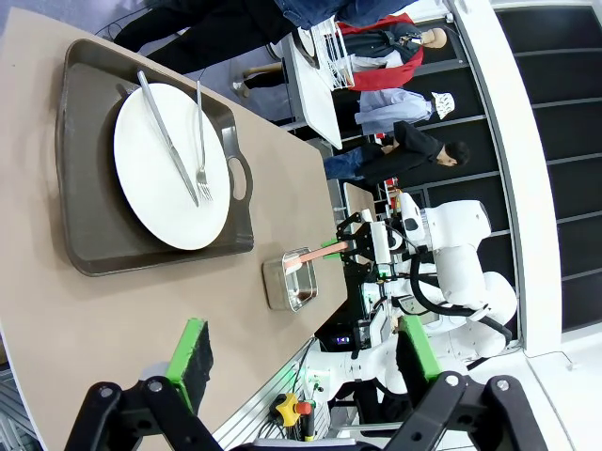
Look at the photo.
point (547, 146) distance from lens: 299 centimetres
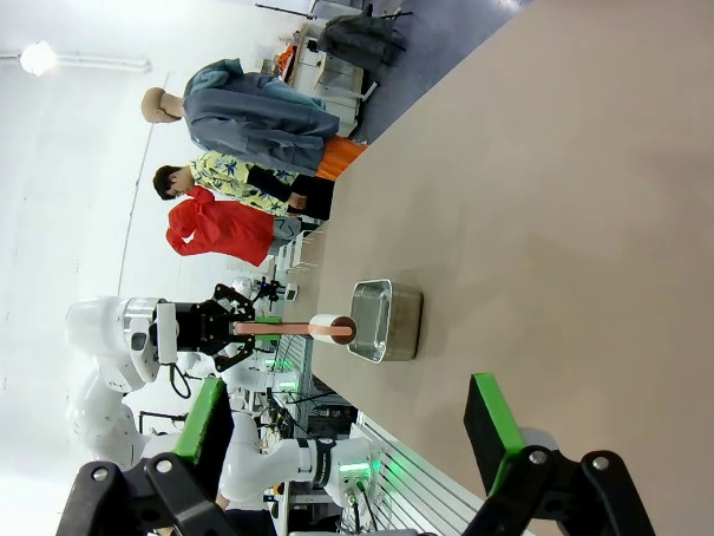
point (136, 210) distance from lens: 405 centimetres
